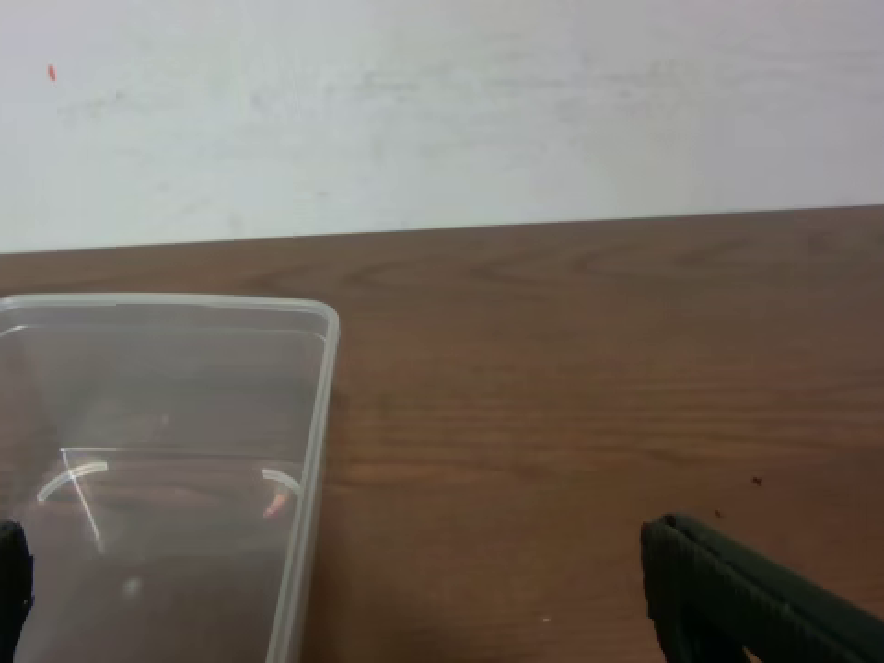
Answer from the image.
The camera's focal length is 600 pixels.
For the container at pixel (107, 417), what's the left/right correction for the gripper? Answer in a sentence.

My estimate is 144 mm to the left.

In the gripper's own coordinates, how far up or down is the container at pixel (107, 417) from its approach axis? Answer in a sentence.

You'd move 124 mm down.

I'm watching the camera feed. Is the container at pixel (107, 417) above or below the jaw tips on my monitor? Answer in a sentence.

The container at pixel (107, 417) appears above the jaw tips in the photo.

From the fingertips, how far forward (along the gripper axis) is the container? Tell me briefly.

Roughly 219 mm ahead of the tips.

